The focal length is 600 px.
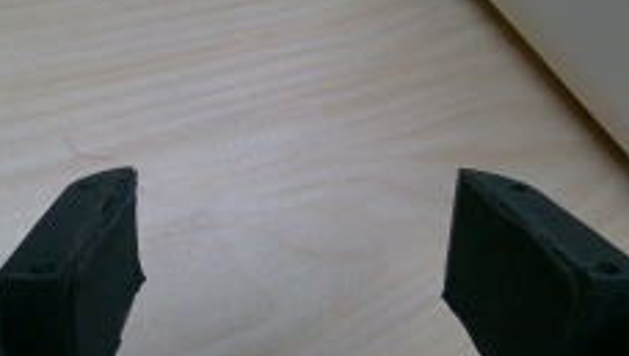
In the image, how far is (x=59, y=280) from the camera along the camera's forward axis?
0.064m

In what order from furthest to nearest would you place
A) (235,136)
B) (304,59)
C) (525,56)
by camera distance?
(525,56) > (304,59) > (235,136)

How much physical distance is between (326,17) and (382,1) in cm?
2.4

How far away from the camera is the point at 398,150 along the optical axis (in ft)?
0.590

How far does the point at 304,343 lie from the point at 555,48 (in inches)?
4.84

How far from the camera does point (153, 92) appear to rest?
0.565ft

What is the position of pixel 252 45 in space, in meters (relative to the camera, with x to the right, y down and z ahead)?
(-0.020, -0.042, 0.191)

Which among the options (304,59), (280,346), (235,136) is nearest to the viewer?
(280,346)

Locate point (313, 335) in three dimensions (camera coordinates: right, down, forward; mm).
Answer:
(-1, 37, 143)

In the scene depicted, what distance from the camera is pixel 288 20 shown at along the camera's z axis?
201mm

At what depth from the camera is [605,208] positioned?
0.605 feet

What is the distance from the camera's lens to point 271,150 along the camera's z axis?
0.557 ft

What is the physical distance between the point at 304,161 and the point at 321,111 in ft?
0.064

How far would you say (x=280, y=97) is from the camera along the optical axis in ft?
0.595

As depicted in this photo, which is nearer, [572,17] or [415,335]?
[415,335]

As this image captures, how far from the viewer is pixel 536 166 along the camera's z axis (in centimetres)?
18.8

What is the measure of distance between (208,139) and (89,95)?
3.7cm

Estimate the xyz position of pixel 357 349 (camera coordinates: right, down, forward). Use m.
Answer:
(0.010, 0.040, 0.143)

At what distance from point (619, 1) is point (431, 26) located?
0.194 feet

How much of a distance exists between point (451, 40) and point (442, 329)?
0.105m

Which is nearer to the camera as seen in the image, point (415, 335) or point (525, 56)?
point (415, 335)

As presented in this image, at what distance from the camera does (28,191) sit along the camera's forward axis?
146 mm

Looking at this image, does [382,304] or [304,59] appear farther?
[304,59]
